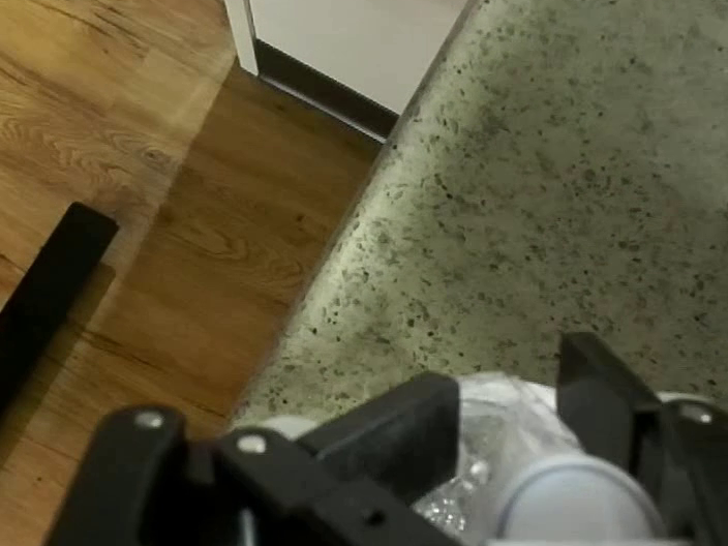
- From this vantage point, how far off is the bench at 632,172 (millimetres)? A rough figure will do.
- 340 millimeters
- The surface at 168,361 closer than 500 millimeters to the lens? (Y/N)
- N
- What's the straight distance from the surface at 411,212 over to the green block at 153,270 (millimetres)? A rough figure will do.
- I can't see the green block here.
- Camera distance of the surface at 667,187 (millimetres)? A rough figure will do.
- 339 millimeters
